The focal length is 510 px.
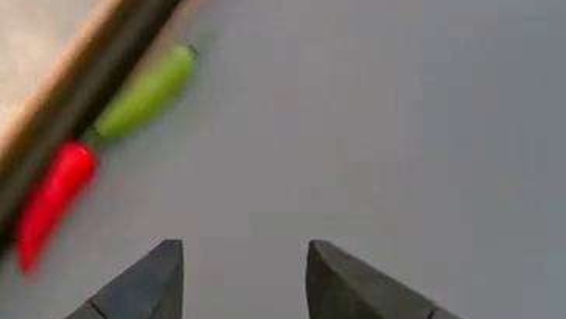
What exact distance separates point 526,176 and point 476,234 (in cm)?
3.3

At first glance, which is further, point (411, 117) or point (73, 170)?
point (411, 117)

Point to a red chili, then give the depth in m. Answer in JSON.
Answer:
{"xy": [55, 201], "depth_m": 0.184}

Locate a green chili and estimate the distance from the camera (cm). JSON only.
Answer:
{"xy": [148, 92], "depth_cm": 20.7}

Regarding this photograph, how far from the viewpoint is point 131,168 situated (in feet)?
0.673

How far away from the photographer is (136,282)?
0.077 metres

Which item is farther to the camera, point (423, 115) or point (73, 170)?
point (423, 115)

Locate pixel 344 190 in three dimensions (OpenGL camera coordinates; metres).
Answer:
(0.024, -0.013, -0.209)

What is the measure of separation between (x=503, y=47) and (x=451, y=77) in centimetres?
2.9

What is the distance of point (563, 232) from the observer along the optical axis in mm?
209

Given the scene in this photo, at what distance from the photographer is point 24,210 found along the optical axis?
0.603 feet

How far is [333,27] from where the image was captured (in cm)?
24.1

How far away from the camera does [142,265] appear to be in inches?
3.34

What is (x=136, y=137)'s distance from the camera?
0.692 ft

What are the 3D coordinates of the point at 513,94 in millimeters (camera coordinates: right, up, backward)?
(97, 28, -233)

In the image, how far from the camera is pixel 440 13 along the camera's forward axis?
248 mm

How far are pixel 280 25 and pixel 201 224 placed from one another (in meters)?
0.102

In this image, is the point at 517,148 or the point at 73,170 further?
the point at 517,148

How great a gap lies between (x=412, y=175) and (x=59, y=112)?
146 millimetres
